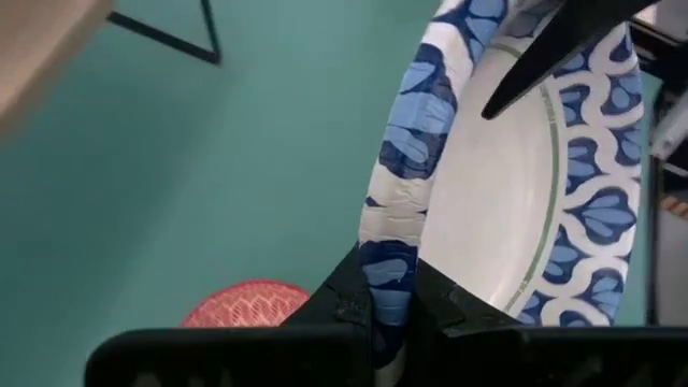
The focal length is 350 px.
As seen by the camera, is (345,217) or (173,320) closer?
(173,320)

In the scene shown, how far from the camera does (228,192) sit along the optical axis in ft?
1.016

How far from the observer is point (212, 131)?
323 mm

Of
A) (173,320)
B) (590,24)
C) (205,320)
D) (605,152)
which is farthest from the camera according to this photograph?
(173,320)

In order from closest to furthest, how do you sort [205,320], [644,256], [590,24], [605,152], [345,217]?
1. [590,24]
2. [605,152]
3. [205,320]
4. [345,217]
5. [644,256]

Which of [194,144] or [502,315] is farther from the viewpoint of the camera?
[194,144]

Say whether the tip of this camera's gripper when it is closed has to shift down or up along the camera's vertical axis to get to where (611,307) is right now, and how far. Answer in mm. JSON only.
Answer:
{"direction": "down", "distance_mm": 33}

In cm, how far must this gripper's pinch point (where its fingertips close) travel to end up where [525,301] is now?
10.7

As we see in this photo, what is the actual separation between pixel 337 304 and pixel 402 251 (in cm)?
1.8

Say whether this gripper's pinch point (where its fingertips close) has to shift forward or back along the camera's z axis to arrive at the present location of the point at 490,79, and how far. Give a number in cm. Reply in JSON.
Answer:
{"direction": "forward", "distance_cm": 3.8}

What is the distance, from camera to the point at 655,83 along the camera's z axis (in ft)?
1.537

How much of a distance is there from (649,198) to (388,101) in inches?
13.15

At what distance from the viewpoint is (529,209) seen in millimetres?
181

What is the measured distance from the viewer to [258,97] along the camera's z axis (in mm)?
343

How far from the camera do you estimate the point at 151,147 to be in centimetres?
30.7

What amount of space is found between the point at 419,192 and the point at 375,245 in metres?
0.014

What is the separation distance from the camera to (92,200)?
285 millimetres

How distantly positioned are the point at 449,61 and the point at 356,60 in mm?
332

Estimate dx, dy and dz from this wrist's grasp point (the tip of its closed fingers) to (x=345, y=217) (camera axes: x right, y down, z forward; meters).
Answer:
(-0.012, 0.000, 0.216)

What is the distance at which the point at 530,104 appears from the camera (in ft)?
0.555

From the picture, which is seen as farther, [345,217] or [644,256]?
[644,256]

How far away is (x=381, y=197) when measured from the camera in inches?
2.82

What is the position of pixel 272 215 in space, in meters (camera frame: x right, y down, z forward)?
(-0.067, 0.016, 0.312)

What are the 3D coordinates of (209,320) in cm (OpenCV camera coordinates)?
(-9.1, 8.2, 22.9)

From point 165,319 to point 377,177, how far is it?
0.269 meters

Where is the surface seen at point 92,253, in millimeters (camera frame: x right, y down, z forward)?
(-202, 44, 274)

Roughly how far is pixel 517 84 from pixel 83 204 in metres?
0.323
